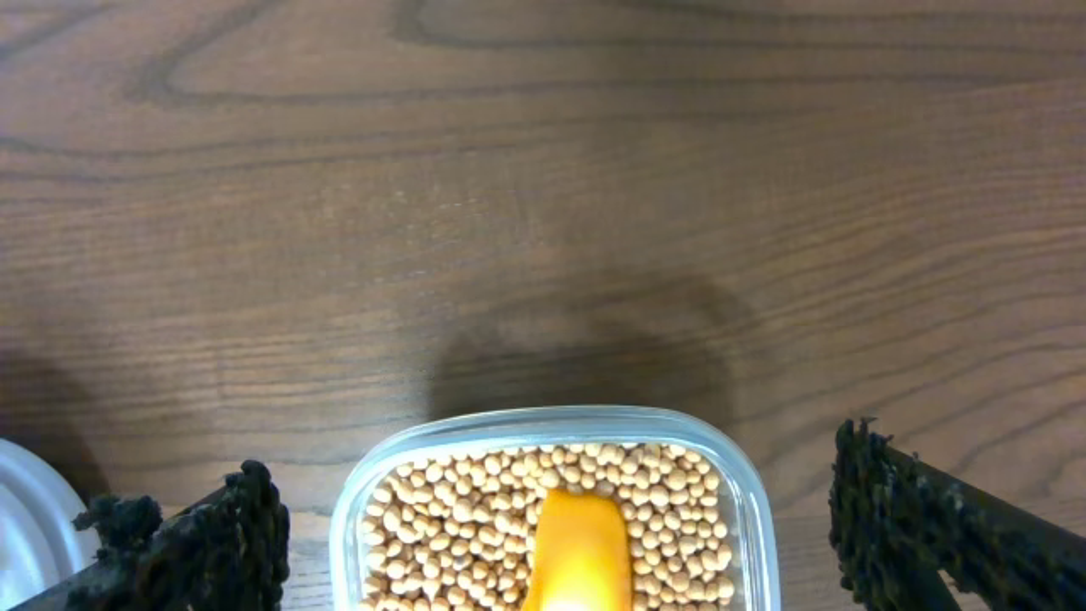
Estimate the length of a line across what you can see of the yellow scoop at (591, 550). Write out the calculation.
Actual span ≈ 3.3 cm
Opposite edges: (535, 550), (626, 550)
Apparent span = 626 − 535 = 91 px
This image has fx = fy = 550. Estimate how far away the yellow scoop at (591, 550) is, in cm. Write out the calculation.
Depth = focal length × actual span ÷ apparent span = 550 × 3.3 ÷ 91 = 19.9 cm
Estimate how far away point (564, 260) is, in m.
0.266
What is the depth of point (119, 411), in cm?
28.1
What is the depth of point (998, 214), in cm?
25.3
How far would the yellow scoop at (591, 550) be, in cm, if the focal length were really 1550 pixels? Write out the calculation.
Depth = focal length × actual span ÷ apparent span = 1550 × 3.3 ÷ 91 = 56.2 cm
